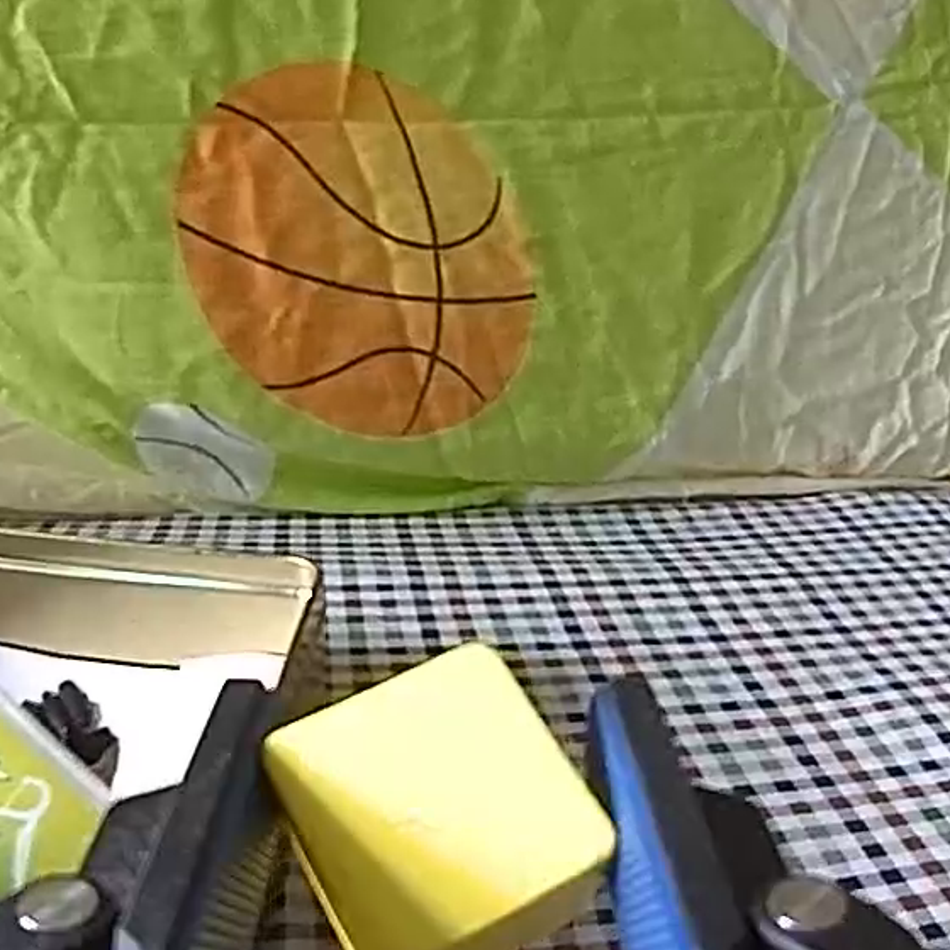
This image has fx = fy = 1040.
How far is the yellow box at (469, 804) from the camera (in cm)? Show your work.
Actual size ≈ 2.9 cm
Opposite edges: (310, 885), (565, 757)
Size in pixels = √((565 - 310)² + (885 - 757)²) = 285 px
Depth = focal length · actual size / size in pixels = 1040 · 2.9 / 285 = 10.6 cm
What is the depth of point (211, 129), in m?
0.40
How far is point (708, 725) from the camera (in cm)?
32.9
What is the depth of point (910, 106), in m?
0.47
